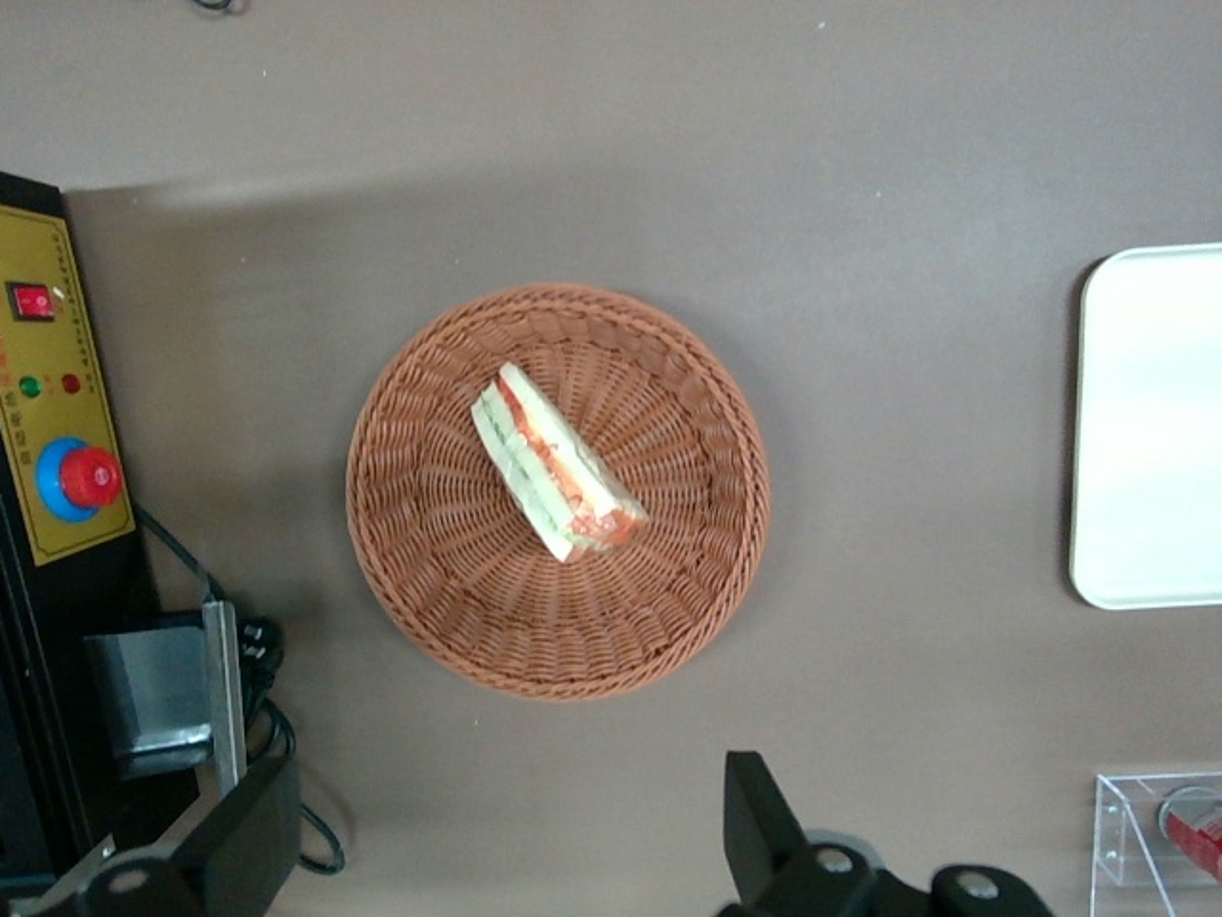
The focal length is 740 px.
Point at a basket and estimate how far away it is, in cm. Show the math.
Position in the image: (411, 554)
Edges: (346, 492), (768, 492)
Size in the image = 768 - 346 = 422 px
Real size ≈ 29.3 cm
Distance = focal length × real size / size in the image = 740 × 29.3 / 422 = 51.4 cm
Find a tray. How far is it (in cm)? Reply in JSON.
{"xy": [1146, 440], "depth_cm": 54.4}
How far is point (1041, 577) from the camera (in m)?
0.567
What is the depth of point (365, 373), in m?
0.557
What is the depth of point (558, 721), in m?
0.597
